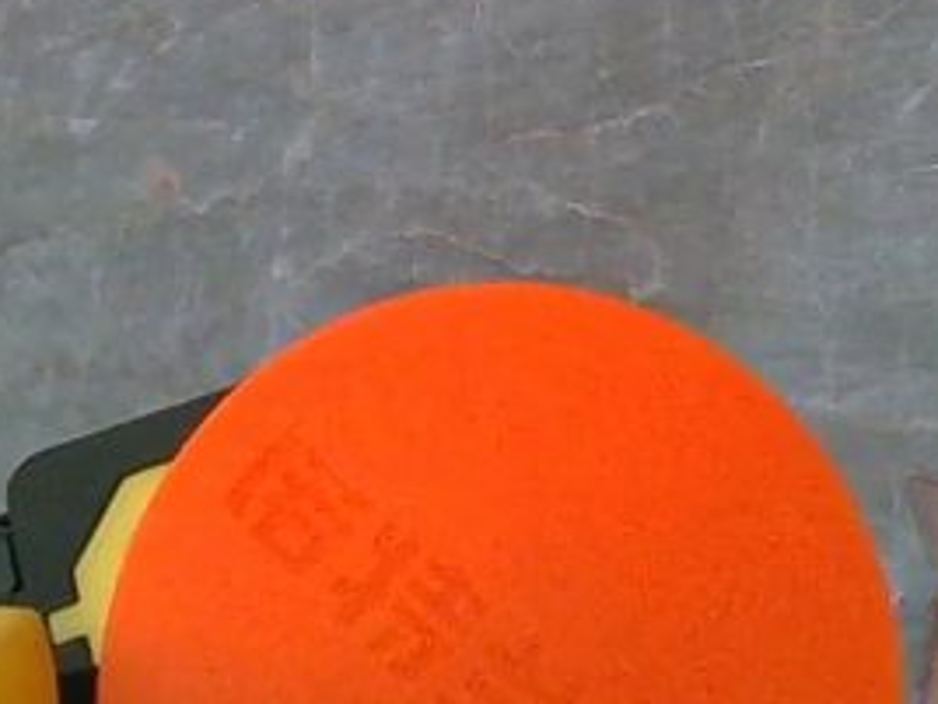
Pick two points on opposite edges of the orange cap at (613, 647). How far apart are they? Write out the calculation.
True size ≈ 4.9 cm
Opposite edges: (103, 647), (894, 647)
Apparent size = 894 - 103 = 791 px
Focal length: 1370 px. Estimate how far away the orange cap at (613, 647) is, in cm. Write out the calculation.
Depth = focal length * true size / apparent size = 1370 * 4.9 / 791 = 8.5 cm
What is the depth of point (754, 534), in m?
0.085
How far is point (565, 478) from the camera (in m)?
0.087
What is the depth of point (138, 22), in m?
0.566
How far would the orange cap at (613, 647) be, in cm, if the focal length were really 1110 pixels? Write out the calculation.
Depth = focal length * true size / apparent size = 1110 * 4.9 / 791 = 6.9 cm
